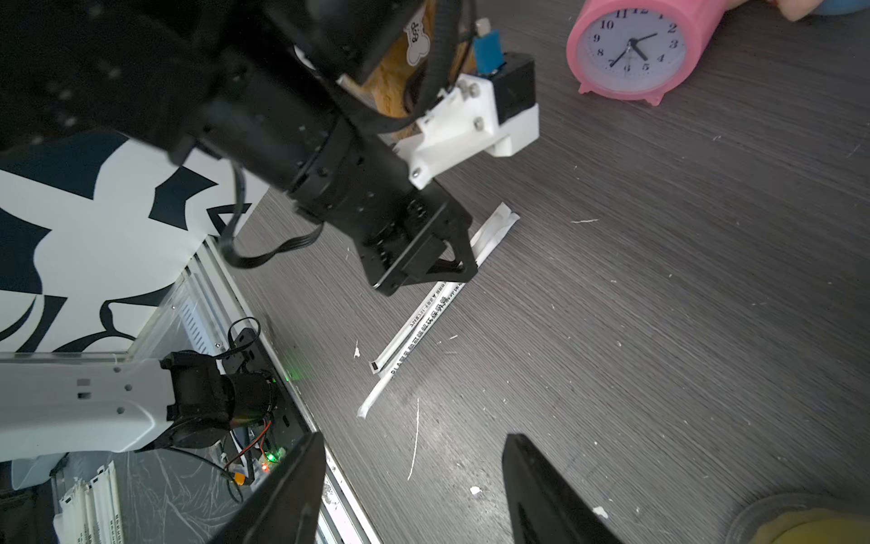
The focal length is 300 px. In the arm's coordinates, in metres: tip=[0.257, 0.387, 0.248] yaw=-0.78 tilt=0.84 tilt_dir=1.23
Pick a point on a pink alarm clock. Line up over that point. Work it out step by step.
Pink alarm clock: pixel (635, 48)
Going straight down, the gripper lands at: (522, 394)
Gap right in the picture ≈ 0.124 m
Gap up in the picture ≈ 0.269 m
Picture right, in the arm's axes = (cos(yaw), sin(yaw)) = (cos(-0.78), sin(-0.78)) = (0.711, -0.703)
Picture up, in the arm's axes = (-sin(yaw), cos(yaw)) = (0.703, 0.711)
Move = gap right × picture right + gap up × picture up = 0.124 × (0.711, -0.703) + 0.269 × (0.703, 0.711) = (0.277, 0.104) m
New position = tip + move = (0.257, 0.387) + (0.277, 0.104) = (0.534, 0.491) m
Length of the move = √(0.277² + 0.104²) = 0.296 m
Lined up already (within 0.02 m)? 0.296 ≥ 0.02, so no
